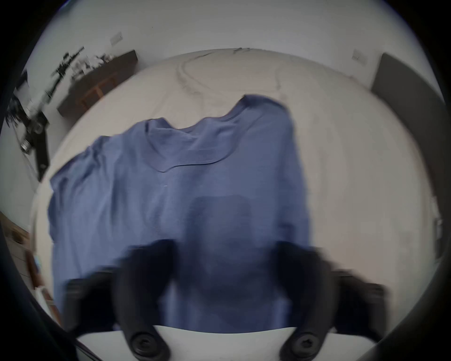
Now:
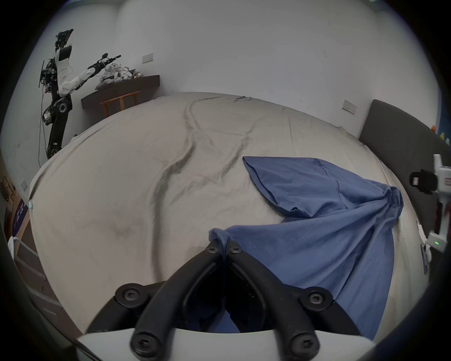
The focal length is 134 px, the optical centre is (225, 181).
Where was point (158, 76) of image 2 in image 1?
[133, 51]
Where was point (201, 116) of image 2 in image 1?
[203, 74]
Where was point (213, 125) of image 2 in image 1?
[227, 82]
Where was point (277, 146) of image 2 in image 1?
[323, 106]
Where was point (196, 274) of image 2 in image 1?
on the gripper
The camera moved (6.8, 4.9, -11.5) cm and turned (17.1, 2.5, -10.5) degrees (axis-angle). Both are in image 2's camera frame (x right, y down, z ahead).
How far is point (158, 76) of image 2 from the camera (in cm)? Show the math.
Same point in image 1: (133, 51)
Lens distortion: too large to triangulate
Depth ≈ 105.0 cm
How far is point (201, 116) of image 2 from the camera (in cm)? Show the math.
Same point in image 1: (203, 74)
Lens distortion: too large to triangulate
Depth ≈ 50.2 cm
